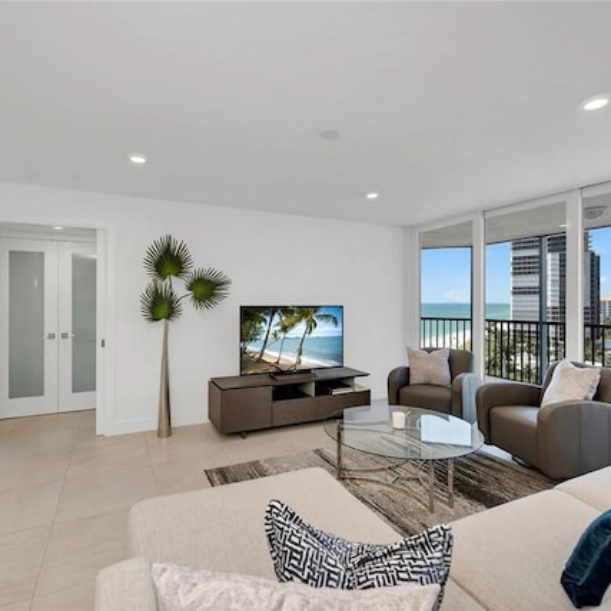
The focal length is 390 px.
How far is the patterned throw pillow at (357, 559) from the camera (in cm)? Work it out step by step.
Edges: (265, 536), (450, 564)
Actual size ≈ 38.2 cm
Size in the image = sqrt((450 - 265)^2 + (564 - 536)^2) = 187 px
Depth = focal length * actual size / size in the image = 390 * 38.2 / 187 = 79.7 cm
